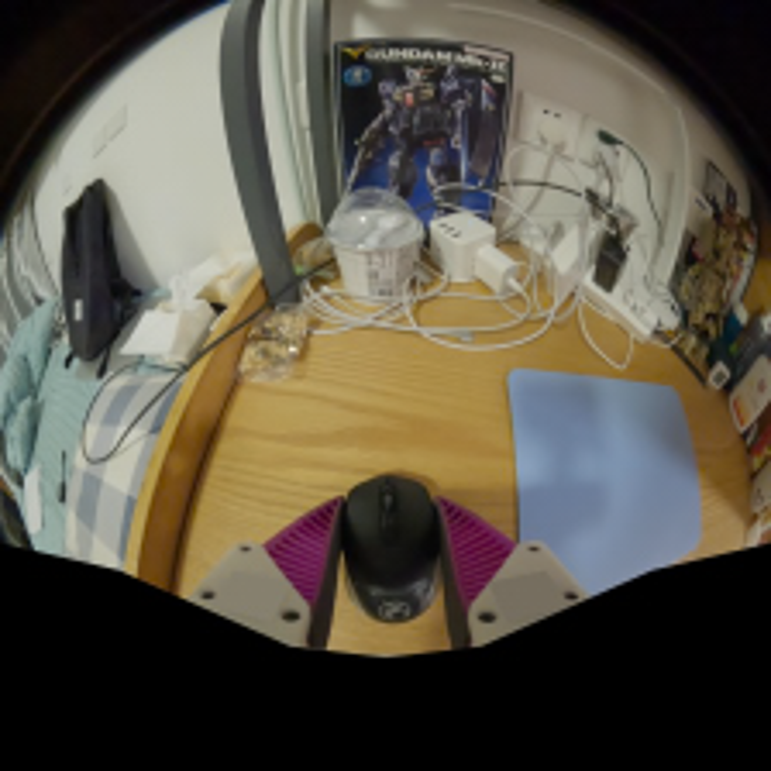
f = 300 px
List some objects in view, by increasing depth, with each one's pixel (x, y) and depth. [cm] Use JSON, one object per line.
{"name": "white power adapter", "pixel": [569, 263], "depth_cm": 25.4}
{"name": "clear plastic bag", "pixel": [273, 345], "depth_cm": 26.5}
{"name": "white power adapter", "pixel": [456, 239], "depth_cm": 28.9}
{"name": "white cable", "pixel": [349, 321], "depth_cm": 29.1}

